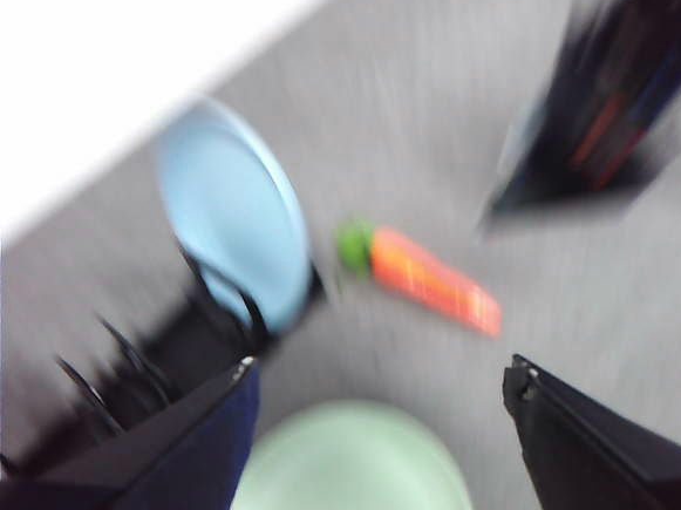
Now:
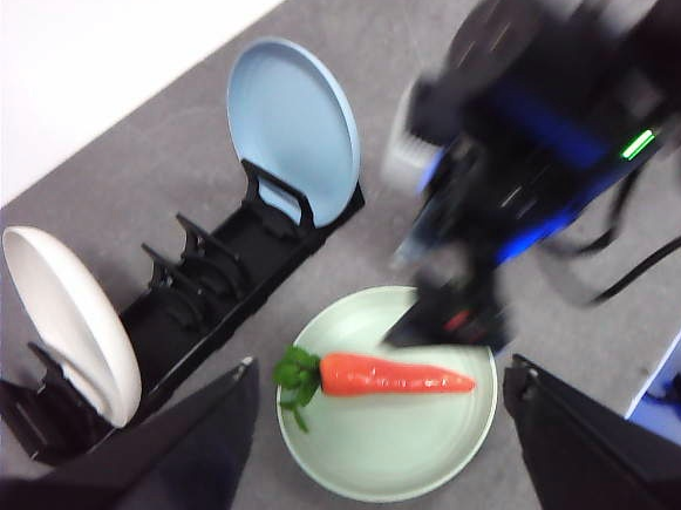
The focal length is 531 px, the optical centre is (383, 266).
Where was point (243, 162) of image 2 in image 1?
[183, 252]
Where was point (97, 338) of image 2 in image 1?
out of view
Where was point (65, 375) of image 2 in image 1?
out of view
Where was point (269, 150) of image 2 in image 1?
[213, 239]
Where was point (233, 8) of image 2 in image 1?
[192, 73]
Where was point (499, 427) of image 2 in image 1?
out of view
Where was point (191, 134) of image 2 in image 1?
[140, 214]
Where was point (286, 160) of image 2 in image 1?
[233, 250]
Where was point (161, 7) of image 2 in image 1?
[108, 77]
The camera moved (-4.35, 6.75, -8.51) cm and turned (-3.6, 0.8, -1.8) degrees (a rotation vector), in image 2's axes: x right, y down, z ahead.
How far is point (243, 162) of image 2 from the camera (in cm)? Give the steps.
Match in image 1: (183, 252)
Lens distortion: small
Without the rotation = (183, 252) rotated by (3.6, -0.8, 1.8) degrees = (175, 212)
Disparity in x = 175 − 243 = -68 px
Pixels from centre = 175 − 383 = -208 px
Depth = (focal length × move right − pixels from centre × move ahead) ÷ disparity = (531 × (-4.35) − (-208) × (-8.51)) ÷ (-68) = (-2309.85 − 1770.08) ÷ (-68) = -4079.93 ÷ (-68) = 60.0 cm
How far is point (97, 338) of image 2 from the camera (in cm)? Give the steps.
Match in image 1: out of view, so can't triangulate
Estimated depth ≈ 40.4 cm
